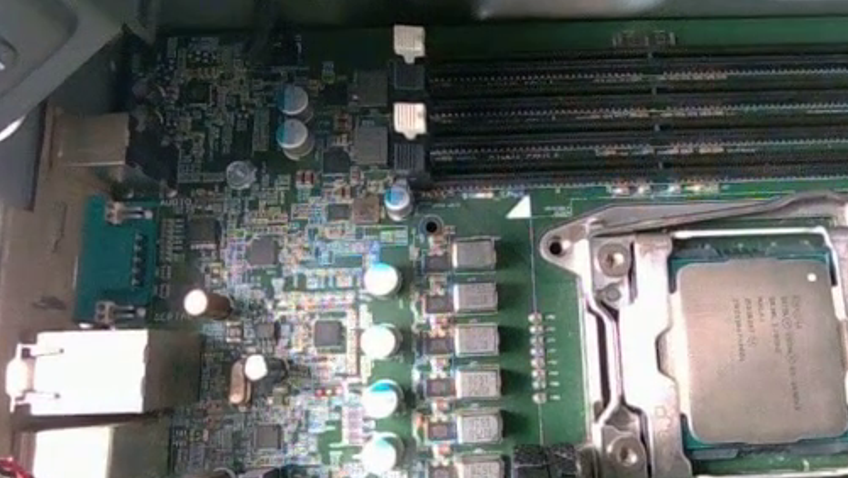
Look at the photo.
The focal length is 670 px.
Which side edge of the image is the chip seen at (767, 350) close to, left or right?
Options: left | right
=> right
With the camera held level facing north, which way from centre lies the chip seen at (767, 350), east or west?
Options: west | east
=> east
